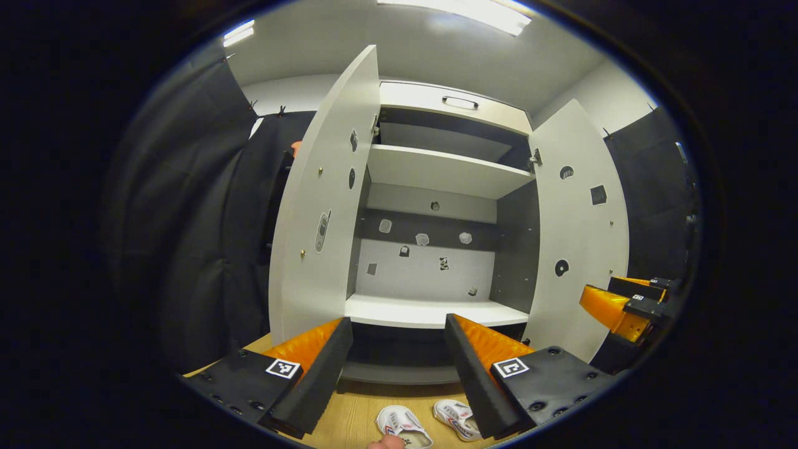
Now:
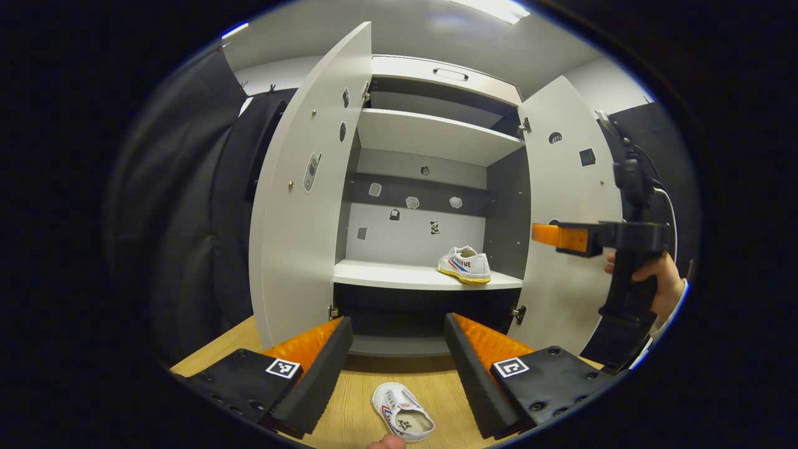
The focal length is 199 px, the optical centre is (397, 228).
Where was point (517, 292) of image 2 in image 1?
[522, 326]
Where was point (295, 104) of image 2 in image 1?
[299, 167]
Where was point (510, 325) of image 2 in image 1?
hidden
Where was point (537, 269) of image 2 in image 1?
[543, 303]
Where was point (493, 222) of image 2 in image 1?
[502, 257]
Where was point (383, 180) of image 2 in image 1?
[393, 216]
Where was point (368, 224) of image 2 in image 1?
[378, 260]
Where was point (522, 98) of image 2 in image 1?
[533, 126]
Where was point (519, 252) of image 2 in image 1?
[526, 287]
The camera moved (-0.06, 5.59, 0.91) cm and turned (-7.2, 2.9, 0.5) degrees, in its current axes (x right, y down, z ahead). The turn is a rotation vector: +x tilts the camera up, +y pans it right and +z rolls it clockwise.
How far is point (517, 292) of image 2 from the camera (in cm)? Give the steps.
Match in image 1: (522, 326)
Lens distortion: too large to triangulate
Depth ≈ 46.2 cm
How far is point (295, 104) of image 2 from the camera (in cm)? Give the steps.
Match in image 1: (299, 167)
Lens distortion: too large to triangulate
Depth ≈ 14.2 cm
